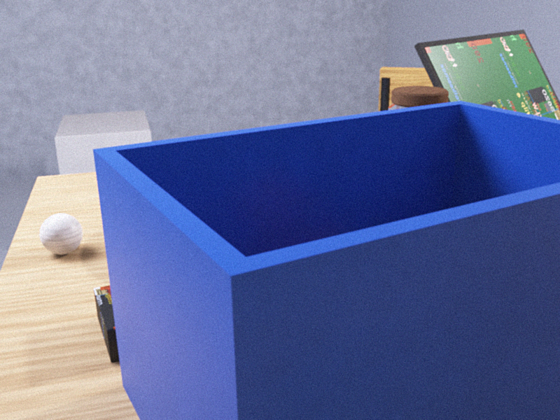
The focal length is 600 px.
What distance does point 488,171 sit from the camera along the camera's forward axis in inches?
18.51

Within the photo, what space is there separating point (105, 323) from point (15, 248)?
26.5 cm

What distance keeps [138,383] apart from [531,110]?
32.40 inches

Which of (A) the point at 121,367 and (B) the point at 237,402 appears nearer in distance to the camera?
(B) the point at 237,402

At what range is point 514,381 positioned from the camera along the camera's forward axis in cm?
29.6

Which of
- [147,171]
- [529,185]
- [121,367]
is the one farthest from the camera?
[529,185]

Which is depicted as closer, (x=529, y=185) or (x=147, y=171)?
(x=147, y=171)

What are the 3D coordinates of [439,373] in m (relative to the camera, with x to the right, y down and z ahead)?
(0.071, 0.072, 0.266)

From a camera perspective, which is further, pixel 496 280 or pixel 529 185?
pixel 529 185

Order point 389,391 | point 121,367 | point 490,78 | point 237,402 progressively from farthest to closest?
point 490,78, point 121,367, point 389,391, point 237,402

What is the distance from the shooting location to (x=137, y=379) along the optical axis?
1.208ft

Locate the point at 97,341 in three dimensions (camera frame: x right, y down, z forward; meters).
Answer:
(-0.144, 0.104, 0.473)

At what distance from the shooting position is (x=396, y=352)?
248mm

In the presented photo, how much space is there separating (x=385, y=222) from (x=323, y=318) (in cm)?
27.0

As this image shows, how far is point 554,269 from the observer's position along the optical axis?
28.5 cm

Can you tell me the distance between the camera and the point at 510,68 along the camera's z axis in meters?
0.974

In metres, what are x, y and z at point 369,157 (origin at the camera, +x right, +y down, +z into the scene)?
(0.068, -0.039, 0.454)

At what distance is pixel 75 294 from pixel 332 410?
37.4cm

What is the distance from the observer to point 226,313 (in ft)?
0.679

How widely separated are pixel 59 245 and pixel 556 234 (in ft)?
1.601

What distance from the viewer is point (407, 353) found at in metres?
0.251

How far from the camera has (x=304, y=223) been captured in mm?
442
